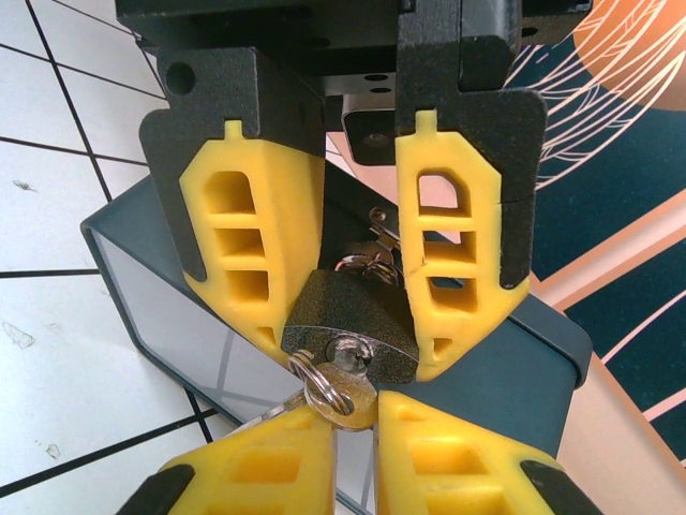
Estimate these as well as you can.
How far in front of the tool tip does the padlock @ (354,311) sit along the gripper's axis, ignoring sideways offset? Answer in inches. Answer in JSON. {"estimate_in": 0.7}
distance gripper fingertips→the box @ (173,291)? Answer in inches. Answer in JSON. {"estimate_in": 2.9}
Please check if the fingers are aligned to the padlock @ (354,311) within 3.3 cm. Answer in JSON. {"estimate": true}
